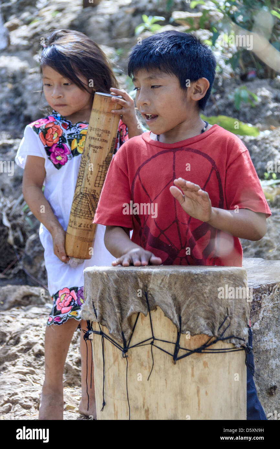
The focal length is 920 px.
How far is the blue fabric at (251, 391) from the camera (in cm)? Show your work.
Edges: (250, 327), (253, 419)
Actual span ≈ 34.6 cm
Span in the image = √((253 - 250)² + (419 - 327)²) = 92 px
Depth = focal length × actual span / span in the image = 920 × 34.6 / 92 = 346.0 cm
